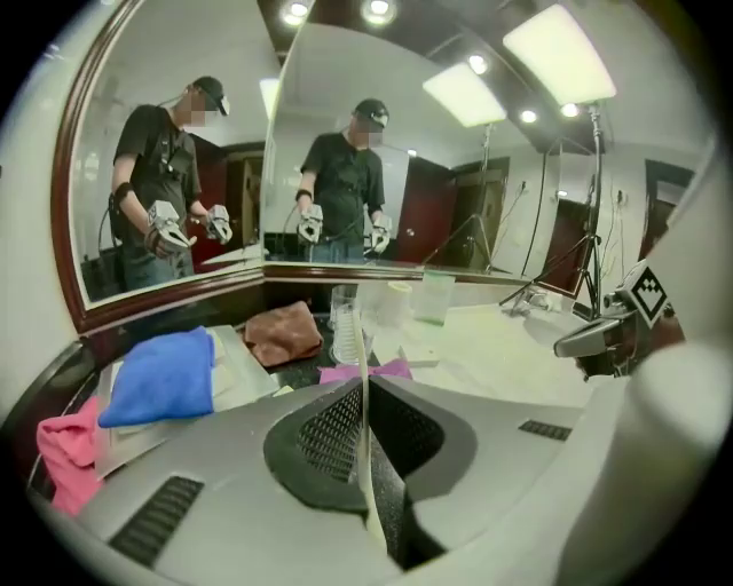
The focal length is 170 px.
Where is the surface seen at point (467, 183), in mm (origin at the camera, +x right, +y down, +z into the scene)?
(1265, -1278, 1674)

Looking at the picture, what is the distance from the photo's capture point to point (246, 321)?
1.176 ft

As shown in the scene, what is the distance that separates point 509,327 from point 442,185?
1929mm

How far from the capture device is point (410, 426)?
0.06 meters

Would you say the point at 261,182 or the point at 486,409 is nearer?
the point at 486,409

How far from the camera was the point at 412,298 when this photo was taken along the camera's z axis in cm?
50.1

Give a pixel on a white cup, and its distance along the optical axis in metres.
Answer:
[395,302], 0.429 metres

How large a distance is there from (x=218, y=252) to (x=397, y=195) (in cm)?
196.8

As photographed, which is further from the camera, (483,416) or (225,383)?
(225,383)

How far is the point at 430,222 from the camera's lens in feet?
6.23

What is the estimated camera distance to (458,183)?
1.78 meters

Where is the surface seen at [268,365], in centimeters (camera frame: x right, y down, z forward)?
(-15.7, 12.7, 25.6)

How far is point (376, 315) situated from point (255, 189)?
0.43 m

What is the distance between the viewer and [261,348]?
26.4 cm

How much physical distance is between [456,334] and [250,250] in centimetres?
56.0

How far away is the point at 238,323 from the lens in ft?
1.12

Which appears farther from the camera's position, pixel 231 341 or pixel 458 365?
pixel 458 365

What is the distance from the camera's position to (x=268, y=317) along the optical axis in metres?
0.35

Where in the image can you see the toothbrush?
(362,349)
